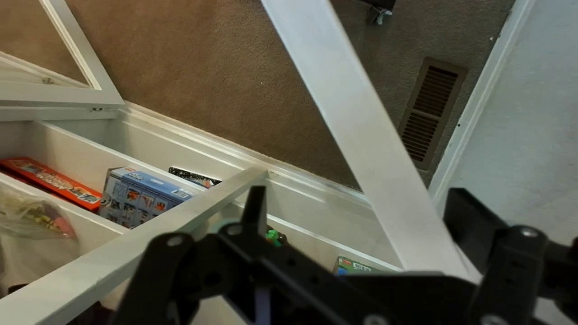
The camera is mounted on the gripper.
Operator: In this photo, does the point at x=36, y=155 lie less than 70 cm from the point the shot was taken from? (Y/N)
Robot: N
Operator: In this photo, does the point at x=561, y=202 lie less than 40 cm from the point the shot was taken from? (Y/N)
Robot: N
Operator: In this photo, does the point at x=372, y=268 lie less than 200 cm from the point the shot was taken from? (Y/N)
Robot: Y
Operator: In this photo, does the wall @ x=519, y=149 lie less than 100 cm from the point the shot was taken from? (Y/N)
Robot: Y
